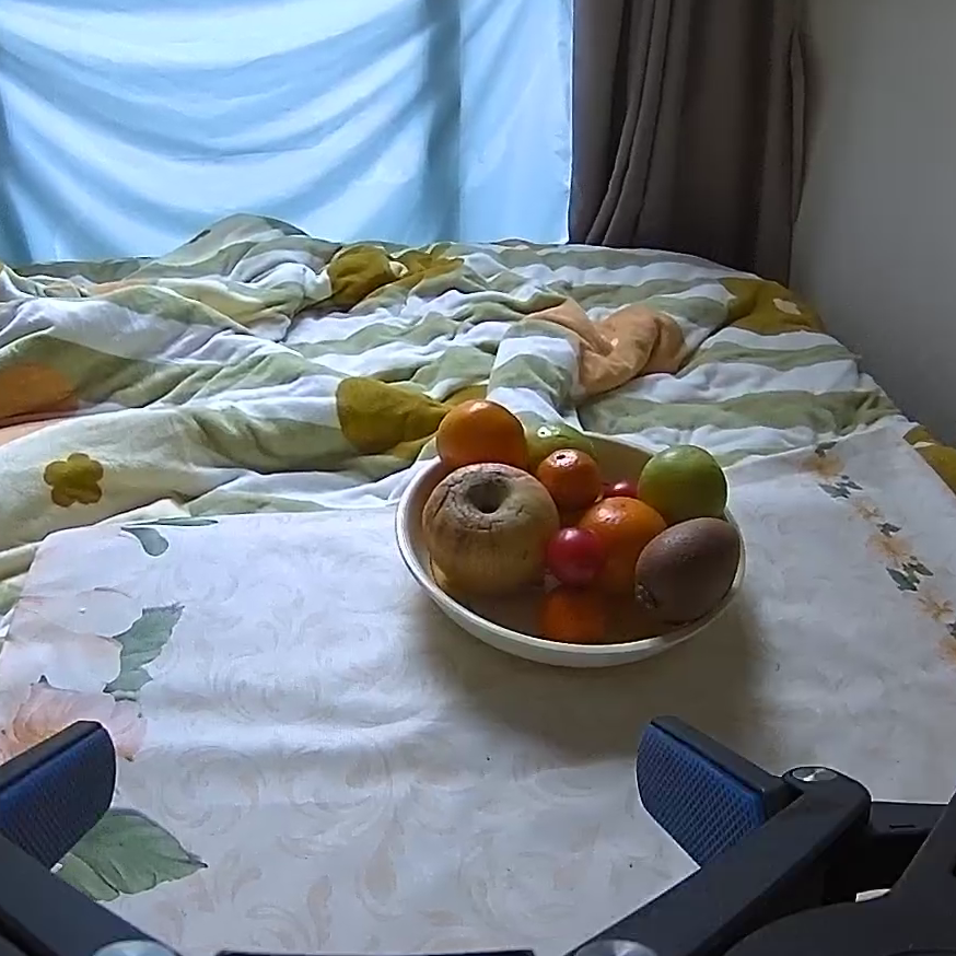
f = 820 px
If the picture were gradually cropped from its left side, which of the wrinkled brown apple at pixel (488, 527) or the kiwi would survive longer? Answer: The kiwi
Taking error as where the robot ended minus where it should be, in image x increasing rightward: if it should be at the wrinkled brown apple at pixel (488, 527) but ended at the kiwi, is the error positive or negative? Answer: Positive
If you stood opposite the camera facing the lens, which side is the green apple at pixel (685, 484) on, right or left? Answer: Left
